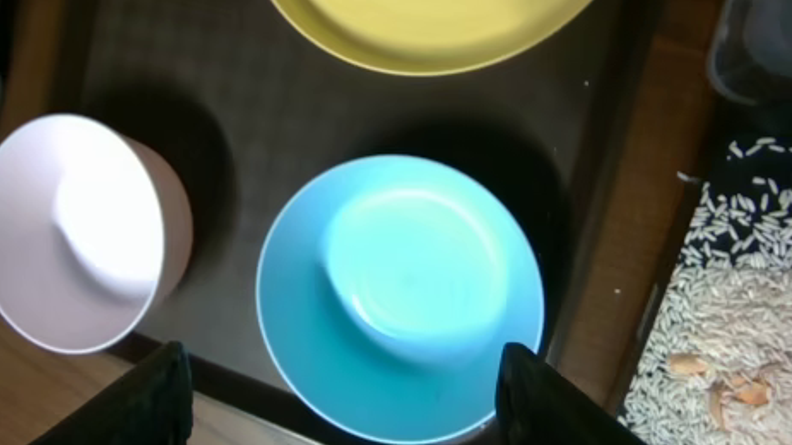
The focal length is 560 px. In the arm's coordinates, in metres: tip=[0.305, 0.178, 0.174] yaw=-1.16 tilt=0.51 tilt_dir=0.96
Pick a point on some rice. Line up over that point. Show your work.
Rice: pixel (743, 317)
Where the gripper would land: (442, 263)
Gap right in the image ≈ 0.125 m
Gap up in the image ≈ -0.017 m
Image right, in the arm's axes = (cos(yaw), sin(yaw)) = (cos(-1.16), sin(-1.16)) = (0.399, -0.917)
Image up, in the arm's axes = (-sin(yaw), cos(yaw)) = (0.917, 0.399)
Move = gap right × image right + gap up × image up = 0.125 × (0.399, -0.917) + (-0.017) × (0.917, 0.399) = (0.034, -0.121) m
New position = tip + move = (0.305, 0.178) + (0.034, -0.121) = (0.339, 0.057) m
Length of the move = √(0.034² + (-0.121)²) = 0.126 m
Lined up before moving (within 0.02 m)? 0.126 ≥ 0.02, so no
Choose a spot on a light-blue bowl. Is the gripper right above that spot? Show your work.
Light-blue bowl: pixel (401, 288)
Where the gripper would land: (442, 263)
Gap right in the image ≈ -0.020 m
Gap up in the image ≈ -0.012 m
Image right, in the arm's axes = (cos(yaw), sin(yaw)) = (cos(-1.16), sin(-1.16)) = (0.399, -0.917)
Image up, in the arm's axes = (-sin(yaw), cos(yaw)) = (0.917, 0.399)
Move = gap right × image right + gap up × image up = -0.020 × (0.399, -0.917) + (-0.012) × (0.917, 0.399) = (-0.019, 0.014) m
New position = tip + move = (0.305, 0.178) + (-0.019, 0.014) = (0.286, 0.192) m
Length of the move = √((-0.019)² + 0.014²) = 0.024 m
Lined up (within 0.02 m)? 0.024 ≥ 0.02, so no
